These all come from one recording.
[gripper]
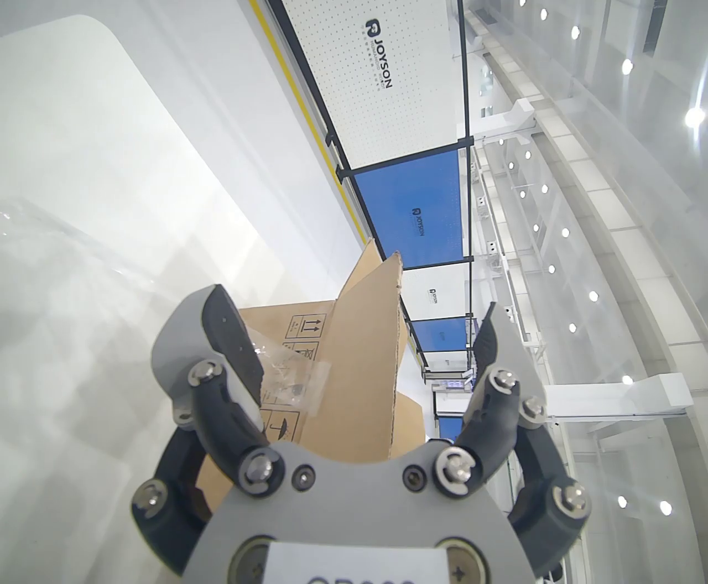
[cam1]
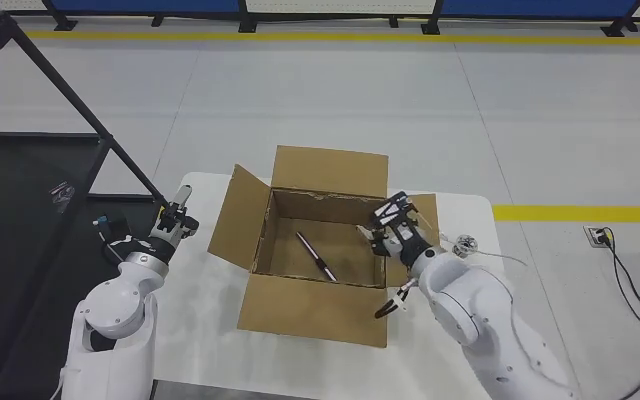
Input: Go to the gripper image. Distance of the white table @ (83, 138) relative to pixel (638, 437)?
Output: 9.55 m.
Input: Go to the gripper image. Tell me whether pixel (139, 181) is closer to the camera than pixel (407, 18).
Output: Yes.
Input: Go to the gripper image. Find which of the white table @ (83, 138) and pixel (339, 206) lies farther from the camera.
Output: Pixel (339, 206).
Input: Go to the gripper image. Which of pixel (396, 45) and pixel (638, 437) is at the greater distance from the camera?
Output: Pixel (638, 437).
